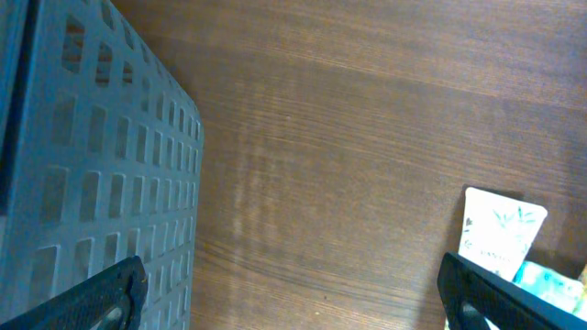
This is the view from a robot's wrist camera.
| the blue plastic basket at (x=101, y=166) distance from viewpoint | 165 mm |
